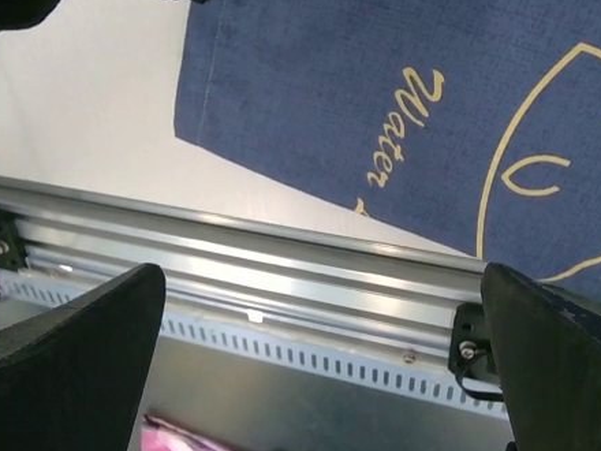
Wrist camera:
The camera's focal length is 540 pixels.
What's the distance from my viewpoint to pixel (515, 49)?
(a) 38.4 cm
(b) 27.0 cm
b
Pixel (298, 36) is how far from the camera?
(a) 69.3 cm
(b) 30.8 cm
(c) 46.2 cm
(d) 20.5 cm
b
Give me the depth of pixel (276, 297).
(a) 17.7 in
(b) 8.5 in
a
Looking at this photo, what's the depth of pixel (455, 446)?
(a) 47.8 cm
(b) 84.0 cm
a
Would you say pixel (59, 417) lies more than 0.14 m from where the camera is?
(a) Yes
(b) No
b
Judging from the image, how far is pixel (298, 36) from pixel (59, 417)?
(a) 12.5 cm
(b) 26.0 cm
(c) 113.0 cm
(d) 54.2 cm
b
